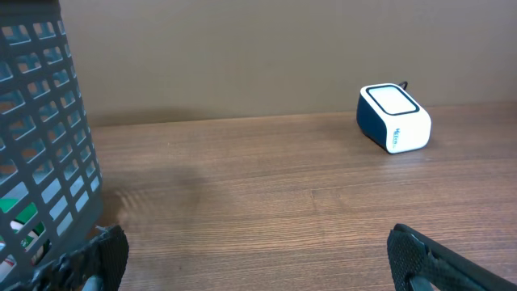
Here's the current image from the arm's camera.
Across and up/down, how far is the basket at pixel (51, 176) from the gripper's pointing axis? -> left by 20.0 centimeters, then down by 6.4 centimeters
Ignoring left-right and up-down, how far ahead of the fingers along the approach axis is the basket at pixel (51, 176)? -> approx. 14.0 centimeters
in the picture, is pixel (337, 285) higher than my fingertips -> nope
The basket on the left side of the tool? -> yep
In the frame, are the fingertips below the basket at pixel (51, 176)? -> yep
